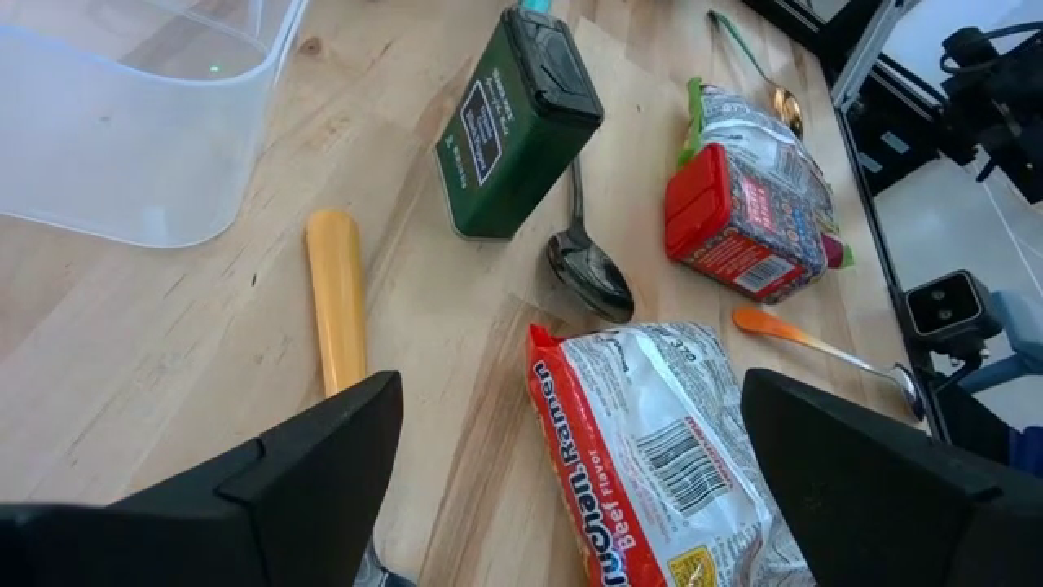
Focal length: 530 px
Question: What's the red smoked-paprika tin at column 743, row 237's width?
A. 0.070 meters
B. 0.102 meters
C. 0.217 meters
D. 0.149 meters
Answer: A.

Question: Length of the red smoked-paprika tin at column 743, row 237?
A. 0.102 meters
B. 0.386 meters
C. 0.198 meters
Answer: A.

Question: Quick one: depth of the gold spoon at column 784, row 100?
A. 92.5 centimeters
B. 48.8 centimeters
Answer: B.

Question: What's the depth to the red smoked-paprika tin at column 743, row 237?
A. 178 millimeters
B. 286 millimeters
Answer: B.

